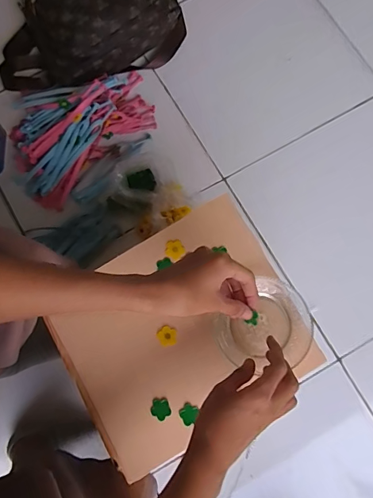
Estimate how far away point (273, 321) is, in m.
0.46
